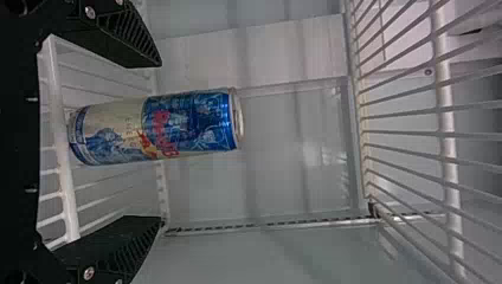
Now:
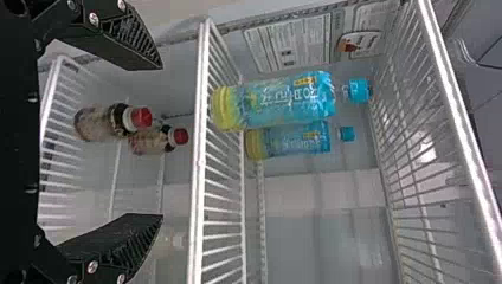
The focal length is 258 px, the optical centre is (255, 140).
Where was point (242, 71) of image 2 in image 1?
out of view
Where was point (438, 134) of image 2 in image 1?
out of view
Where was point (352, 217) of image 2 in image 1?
[295, 95]
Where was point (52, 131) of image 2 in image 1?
out of view
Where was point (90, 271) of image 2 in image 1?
on the gripper
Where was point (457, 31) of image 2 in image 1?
out of view
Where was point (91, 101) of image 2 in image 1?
out of view
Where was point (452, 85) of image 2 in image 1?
out of view
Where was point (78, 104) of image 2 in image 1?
out of view
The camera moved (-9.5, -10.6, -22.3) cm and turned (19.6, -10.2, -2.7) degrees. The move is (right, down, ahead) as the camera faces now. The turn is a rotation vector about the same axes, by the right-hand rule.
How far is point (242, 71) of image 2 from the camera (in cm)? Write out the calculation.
Same point in image 1: out of view, so can't triangulate
Estimated depth ≈ 53.5 cm
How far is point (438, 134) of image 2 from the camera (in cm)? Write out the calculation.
Same point in image 1: out of view, so can't triangulate
Estimated depth ≈ 29.9 cm
